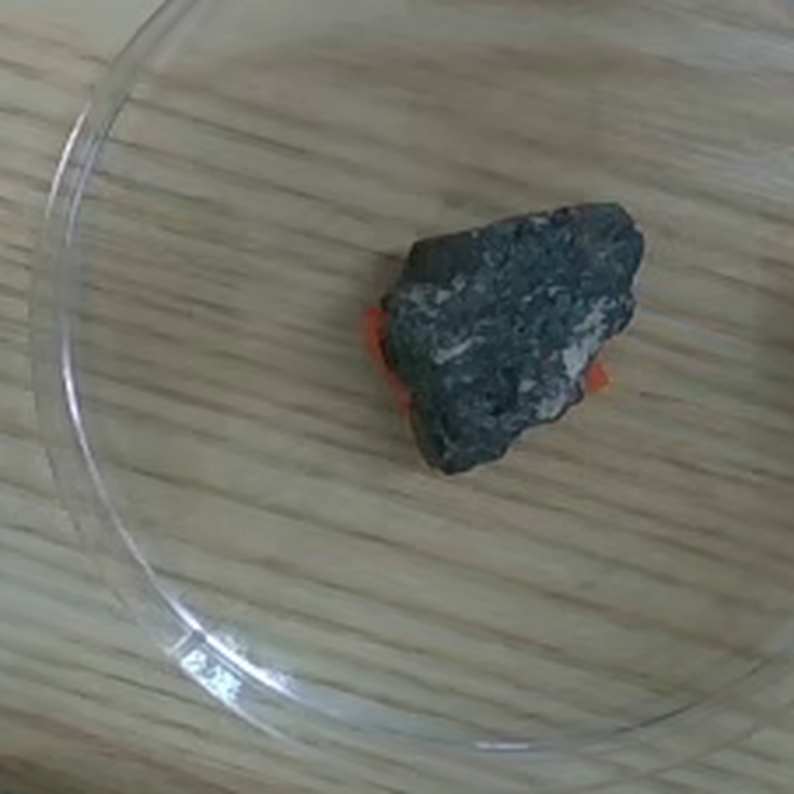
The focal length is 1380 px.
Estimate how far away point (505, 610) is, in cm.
14.8
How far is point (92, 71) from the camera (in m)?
0.14
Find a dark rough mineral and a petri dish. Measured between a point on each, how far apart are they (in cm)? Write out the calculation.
Dark rough mineral: pixel (501, 313), depth ~ 13.5 cm
Petri dish: pixel (438, 50), depth ~ 14.0 cm
Difference across the image ~ 2.7 cm
Depth difference = 14.0 - 13.5 = 0.5 cm
Straight-line distance = sqrt(difference across the image**2 + depth difference**2) = sqrt(2.7**2 + 0.5**2) = 2.7 cm
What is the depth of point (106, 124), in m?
0.14
